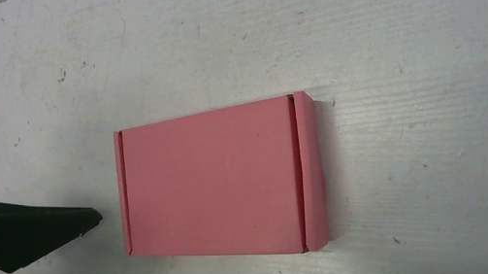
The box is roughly 8 cm across.
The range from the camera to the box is 21 cm.
